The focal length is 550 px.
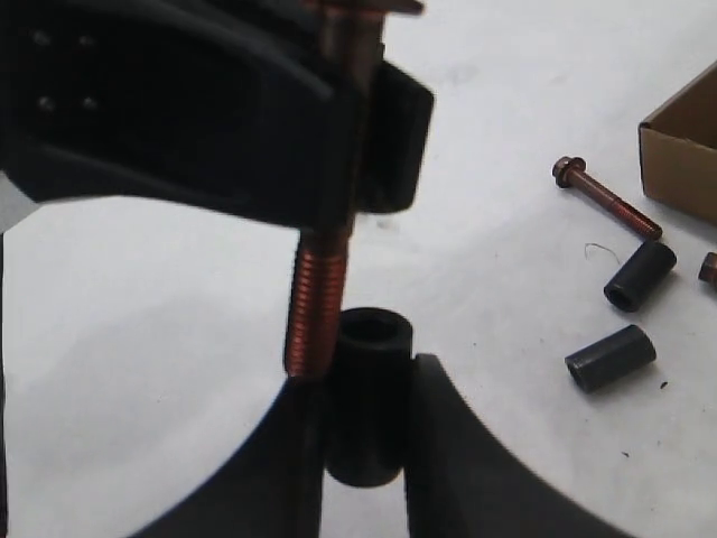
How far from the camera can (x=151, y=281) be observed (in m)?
0.415

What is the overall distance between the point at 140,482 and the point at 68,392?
0.105 meters

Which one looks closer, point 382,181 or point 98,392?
point 382,181

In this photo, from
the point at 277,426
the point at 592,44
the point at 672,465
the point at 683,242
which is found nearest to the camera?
the point at 277,426

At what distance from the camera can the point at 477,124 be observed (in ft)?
1.335

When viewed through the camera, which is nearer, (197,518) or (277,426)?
(197,518)

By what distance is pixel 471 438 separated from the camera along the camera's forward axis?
8.1 cm

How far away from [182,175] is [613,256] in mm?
254

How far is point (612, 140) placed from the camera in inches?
13.64

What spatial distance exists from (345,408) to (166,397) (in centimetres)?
25.5

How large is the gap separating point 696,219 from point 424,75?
0.268 metres

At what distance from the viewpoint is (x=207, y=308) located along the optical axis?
0.371 m

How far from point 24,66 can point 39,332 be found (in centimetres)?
38.3

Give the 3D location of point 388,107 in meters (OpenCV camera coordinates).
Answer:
(0.004, -0.021, 0.085)

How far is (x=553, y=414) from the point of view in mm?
241

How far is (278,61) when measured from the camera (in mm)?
75

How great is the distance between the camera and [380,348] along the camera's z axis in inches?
4.11

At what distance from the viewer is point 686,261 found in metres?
0.270

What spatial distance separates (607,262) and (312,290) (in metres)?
0.236

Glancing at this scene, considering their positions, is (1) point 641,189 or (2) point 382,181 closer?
(2) point 382,181

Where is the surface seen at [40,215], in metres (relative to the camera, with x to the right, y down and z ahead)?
(-0.324, -0.030, 0.560)

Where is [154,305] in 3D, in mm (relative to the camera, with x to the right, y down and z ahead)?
(-148, 43, 394)

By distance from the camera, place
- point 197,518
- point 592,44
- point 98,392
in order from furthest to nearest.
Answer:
point 592,44
point 98,392
point 197,518
